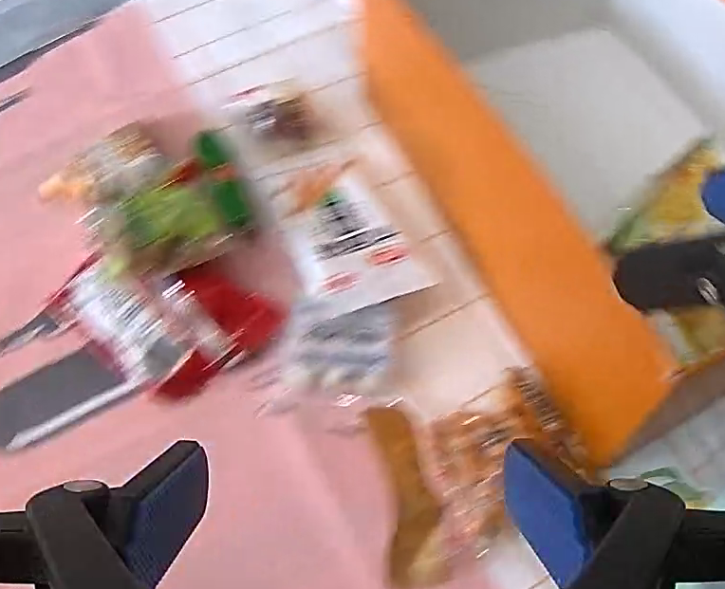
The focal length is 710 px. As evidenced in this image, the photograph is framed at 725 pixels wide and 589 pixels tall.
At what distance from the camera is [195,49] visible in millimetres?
505

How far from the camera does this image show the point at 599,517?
10.1 centimetres

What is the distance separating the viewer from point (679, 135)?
0.449 metres

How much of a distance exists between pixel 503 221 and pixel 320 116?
17.9 centimetres

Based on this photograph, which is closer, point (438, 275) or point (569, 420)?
point (569, 420)

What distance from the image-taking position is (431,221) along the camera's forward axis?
0.415 m

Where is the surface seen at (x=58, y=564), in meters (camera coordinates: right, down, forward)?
(-0.036, 0.033, 0.075)

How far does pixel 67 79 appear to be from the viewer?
494 mm

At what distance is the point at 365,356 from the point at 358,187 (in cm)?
11.0

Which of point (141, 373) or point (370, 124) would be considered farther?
point (370, 124)

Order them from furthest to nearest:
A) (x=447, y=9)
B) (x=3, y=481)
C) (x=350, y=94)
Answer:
1. (x=350, y=94)
2. (x=447, y=9)
3. (x=3, y=481)

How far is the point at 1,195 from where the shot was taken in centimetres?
43.9

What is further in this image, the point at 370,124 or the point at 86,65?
the point at 86,65

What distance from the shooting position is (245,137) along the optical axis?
45.3 centimetres

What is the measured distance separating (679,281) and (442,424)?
0.198 m

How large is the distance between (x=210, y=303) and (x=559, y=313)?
0.180 m

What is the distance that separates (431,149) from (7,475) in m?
0.297

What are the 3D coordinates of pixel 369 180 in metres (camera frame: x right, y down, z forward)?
(0.004, -0.070, 0.433)

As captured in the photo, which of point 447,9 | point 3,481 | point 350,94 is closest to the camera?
point 3,481

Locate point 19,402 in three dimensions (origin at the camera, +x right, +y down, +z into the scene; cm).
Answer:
(-19.3, 6.1, 36.3)

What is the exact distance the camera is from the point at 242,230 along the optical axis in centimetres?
39.8

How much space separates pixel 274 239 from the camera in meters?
0.411
